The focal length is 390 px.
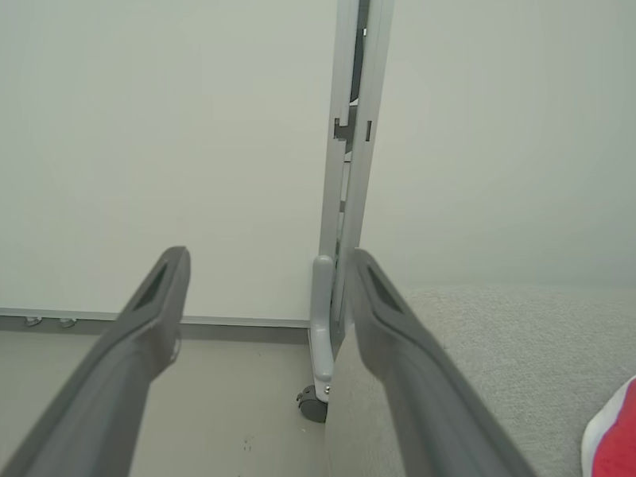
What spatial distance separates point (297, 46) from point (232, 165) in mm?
228

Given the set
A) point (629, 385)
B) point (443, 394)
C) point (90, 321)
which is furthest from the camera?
point (90, 321)

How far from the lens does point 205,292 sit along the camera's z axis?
31.35 inches

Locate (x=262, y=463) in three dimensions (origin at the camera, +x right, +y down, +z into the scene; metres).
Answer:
(-0.088, 0.359, 0.619)

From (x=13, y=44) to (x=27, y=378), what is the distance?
0.633m

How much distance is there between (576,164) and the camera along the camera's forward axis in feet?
2.476

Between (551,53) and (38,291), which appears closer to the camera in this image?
(551,53)

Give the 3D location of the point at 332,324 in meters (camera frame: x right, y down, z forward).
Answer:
(0.028, 0.183, 0.848)

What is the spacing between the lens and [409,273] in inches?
32.20

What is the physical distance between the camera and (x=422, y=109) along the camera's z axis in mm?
690

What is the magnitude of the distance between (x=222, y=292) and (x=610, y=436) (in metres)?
0.650

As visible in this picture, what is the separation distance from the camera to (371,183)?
734 millimetres

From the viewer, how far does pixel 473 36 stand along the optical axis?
0.650m

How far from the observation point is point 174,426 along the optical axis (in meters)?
0.655

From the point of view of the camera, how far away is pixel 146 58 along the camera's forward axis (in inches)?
23.65

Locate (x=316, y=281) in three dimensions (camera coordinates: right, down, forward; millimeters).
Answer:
(-5, 88, 797)

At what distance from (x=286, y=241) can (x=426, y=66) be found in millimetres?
387

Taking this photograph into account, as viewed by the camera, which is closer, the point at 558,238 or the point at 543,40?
the point at 543,40

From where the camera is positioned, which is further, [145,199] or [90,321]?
[90,321]

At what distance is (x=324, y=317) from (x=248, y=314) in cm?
16.1

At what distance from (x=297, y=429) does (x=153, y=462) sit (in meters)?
0.244

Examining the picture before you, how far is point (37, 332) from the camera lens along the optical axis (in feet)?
2.671

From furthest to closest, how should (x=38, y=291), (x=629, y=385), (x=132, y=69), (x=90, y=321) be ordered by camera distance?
(x=90, y=321), (x=38, y=291), (x=132, y=69), (x=629, y=385)
